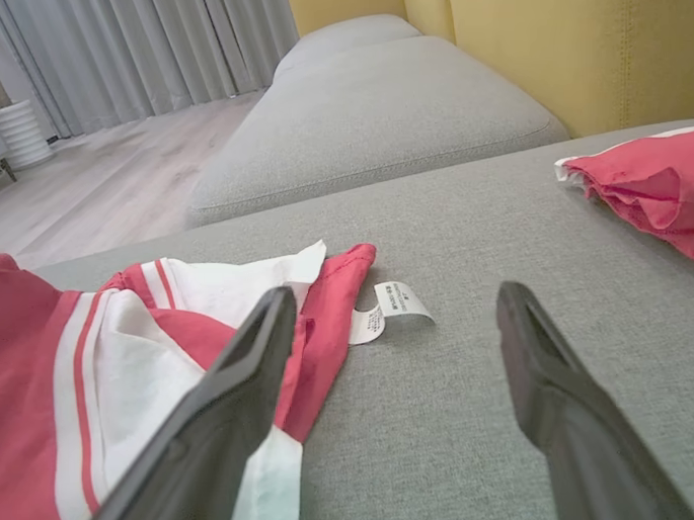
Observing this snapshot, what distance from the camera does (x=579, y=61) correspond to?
62.1 cm

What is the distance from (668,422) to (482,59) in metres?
1.144

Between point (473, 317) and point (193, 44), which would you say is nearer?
point (473, 317)

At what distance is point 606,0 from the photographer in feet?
1.765

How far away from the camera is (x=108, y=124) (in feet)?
12.418

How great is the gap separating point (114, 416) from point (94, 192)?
2290 mm

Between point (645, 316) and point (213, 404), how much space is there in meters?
0.226

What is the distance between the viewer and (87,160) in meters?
2.899

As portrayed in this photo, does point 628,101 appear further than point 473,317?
Yes

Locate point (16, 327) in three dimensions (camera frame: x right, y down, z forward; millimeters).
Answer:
(-151, 31, 239)

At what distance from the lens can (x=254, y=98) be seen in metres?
3.363

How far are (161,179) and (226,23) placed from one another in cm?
183.3

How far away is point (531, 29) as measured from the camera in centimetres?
77.0

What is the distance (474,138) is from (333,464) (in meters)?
0.515

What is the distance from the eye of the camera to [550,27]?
0.688 meters

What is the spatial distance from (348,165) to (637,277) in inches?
17.64

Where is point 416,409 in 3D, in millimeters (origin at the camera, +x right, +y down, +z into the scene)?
(31, 67, 221)

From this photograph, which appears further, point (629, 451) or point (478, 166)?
point (478, 166)

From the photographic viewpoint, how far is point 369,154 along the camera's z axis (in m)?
0.658

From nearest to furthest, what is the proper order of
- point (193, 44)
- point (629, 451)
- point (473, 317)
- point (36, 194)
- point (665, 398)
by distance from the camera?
point (629, 451) < point (665, 398) < point (473, 317) < point (36, 194) < point (193, 44)

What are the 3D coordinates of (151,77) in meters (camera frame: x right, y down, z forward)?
(-1.375, -1.293, 3.635)

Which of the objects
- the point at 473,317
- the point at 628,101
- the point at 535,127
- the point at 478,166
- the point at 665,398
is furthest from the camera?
the point at 535,127

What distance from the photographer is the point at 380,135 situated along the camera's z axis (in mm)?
685
